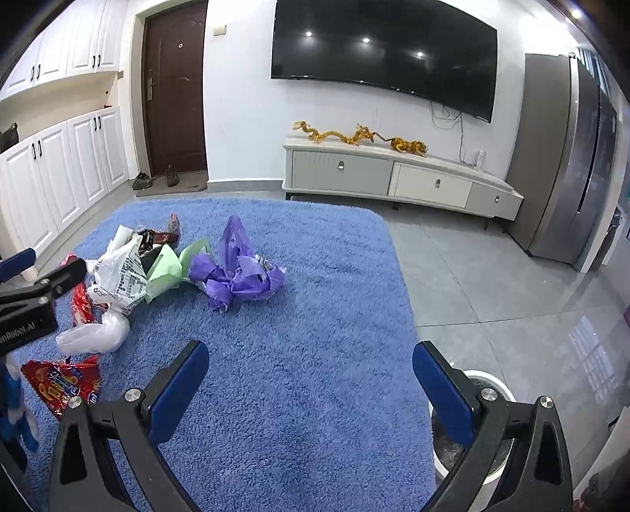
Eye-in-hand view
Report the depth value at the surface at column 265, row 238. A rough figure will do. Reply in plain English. The depth of the surface at column 265, row 238 is 33 centimeters.
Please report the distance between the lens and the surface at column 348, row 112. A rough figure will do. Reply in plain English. In this image, the depth of the surface at column 348, row 112 is roughly 131 centimeters.
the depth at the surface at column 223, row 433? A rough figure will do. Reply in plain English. The camera sees the surface at column 223, row 433 at a depth of 14 centimeters.
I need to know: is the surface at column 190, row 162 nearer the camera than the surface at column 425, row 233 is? No
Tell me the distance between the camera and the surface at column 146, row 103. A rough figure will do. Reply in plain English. The depth of the surface at column 146, row 103 is 153 centimeters.
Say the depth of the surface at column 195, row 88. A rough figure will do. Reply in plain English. The surface at column 195, row 88 appears at a camera distance of 153 centimeters.
